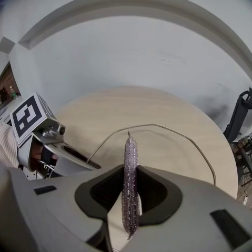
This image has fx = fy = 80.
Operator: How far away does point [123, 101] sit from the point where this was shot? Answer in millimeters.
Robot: 449 mm.
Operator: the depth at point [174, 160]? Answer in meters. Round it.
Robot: About 0.22 m.
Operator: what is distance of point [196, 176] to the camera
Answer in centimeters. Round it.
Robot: Roughly 17 cm from the viewpoint.
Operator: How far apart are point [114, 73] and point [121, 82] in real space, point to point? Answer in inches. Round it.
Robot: I get 4 in.
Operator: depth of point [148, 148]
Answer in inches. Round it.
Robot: Its depth is about 10 in.
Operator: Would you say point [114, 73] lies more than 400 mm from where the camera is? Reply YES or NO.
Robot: YES.
